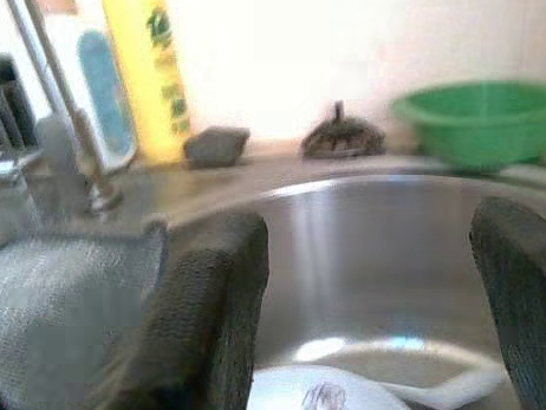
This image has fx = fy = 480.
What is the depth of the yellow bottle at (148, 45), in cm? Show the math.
True span ≈ 4.9 cm
Opposite edges: (115, 50), (173, 42)
Span in the image = √((173 - 115)² + (50 - 42)²) = 59 px
Distance from the camera = focal length · true span / span in the image = 480 · 4.9 / 59 = 39.9 cm
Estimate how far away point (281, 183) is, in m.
0.396
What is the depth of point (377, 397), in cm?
34.7
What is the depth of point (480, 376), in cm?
36.6
